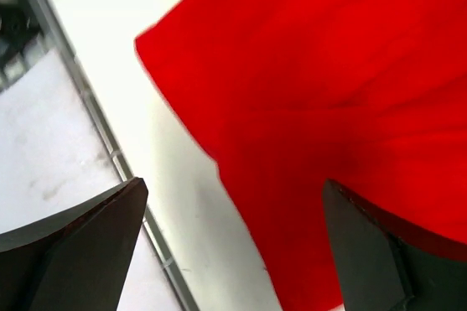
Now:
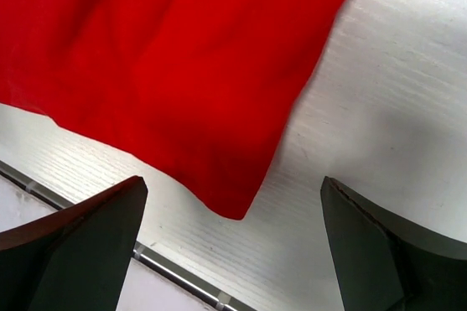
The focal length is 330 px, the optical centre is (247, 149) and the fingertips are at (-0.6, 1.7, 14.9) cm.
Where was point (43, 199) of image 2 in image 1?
[118, 174]
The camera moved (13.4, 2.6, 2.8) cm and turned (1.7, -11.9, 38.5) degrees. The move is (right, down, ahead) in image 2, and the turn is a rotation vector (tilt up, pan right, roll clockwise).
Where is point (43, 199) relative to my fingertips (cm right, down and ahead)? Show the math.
In image 1: (118, 174)
Lens distortion: small
Corrected for the turn = (118, 174) rotated by (-1.7, 11.9, -38.5) degrees = (231, 232)
Shift in x = 231 − 43 = 188 px
Pixels from centre = 231 − 247 = -16 px
Depth = (focal length × move right − pixels from centre × move ahead) ÷ shift = (330 × 13.4 − (-16) × 2.8) ÷ 188 = (4422 − (-44.8)) ÷ 188 = 4466.8 ÷ 188 = 23.8 cm
Right of the camera ≈ -15.0 cm
Down from the camera ≈ 3.6 cm
From the fingertips = (right, down, depth) − fingertips = (-15.0, 3.6, 23.8) − (-0.6, 1.7, 14.9) = (-14.4, 1.9, 8.9) cm
Between the fingers? no
